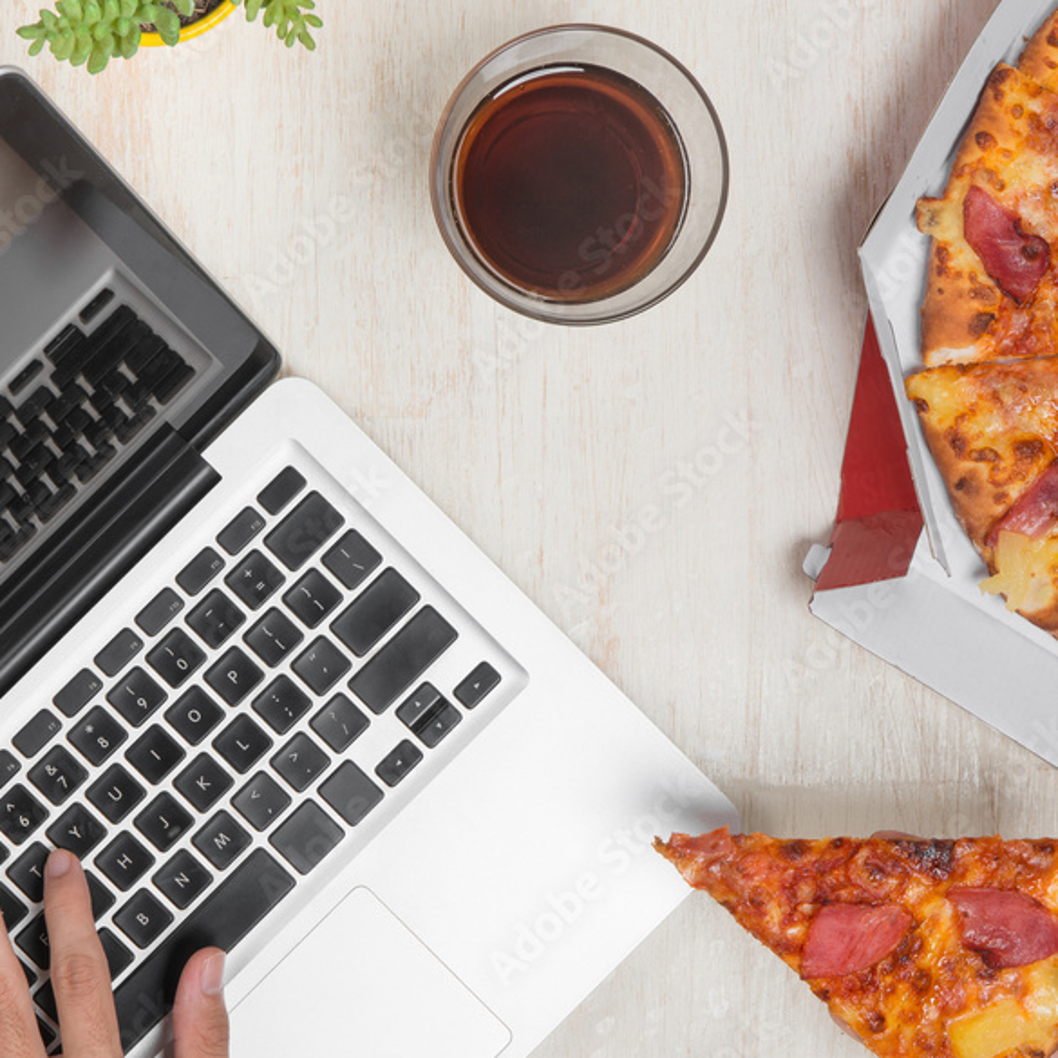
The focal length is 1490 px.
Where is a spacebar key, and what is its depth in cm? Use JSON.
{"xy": [198, 935], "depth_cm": 52.4}
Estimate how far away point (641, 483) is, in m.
0.559
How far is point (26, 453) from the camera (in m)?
0.501
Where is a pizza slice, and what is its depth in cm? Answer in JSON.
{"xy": [928, 943], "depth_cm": 53.7}
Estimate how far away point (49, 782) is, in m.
0.519
